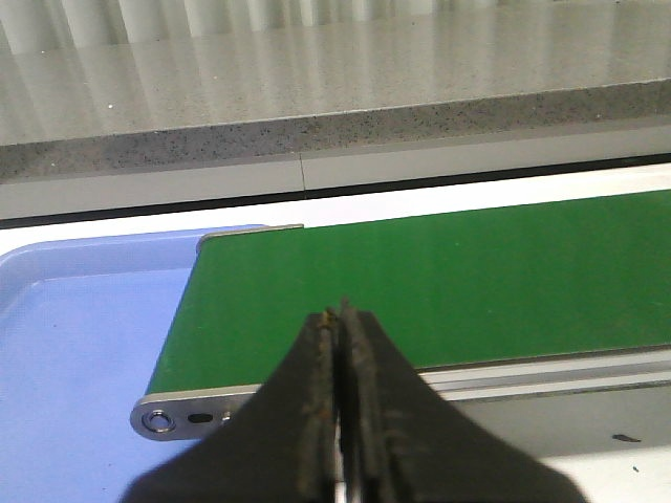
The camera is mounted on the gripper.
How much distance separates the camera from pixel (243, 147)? The camera is 21.3 in from pixel (243, 147).
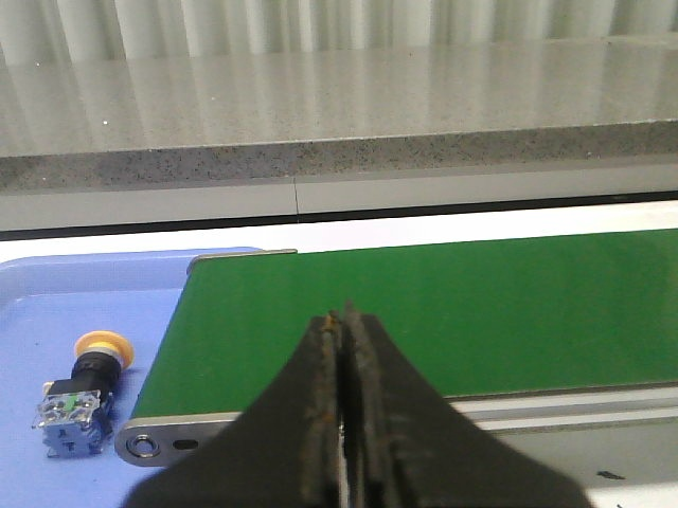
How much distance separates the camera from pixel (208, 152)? The camera is 21.1 in from pixel (208, 152).
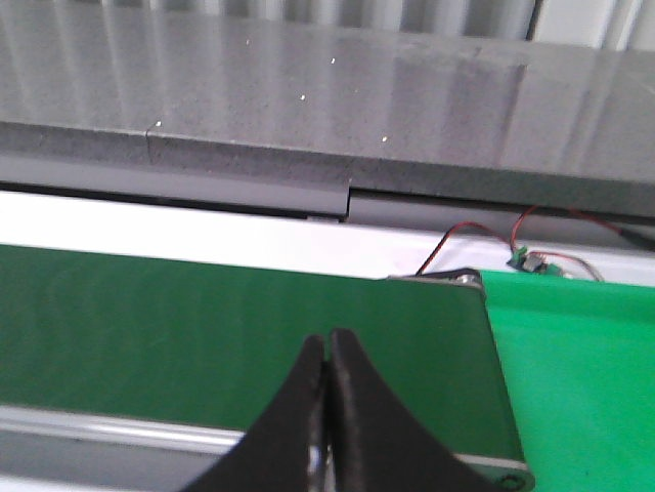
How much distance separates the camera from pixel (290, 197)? The camera is 23.3 in from pixel (290, 197).
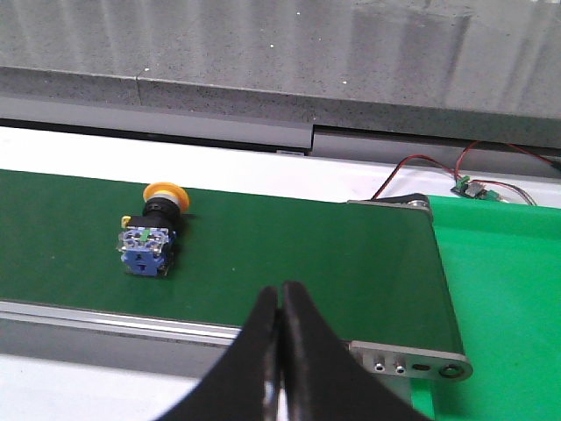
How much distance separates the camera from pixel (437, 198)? The camera is 18.6 in from pixel (437, 198).
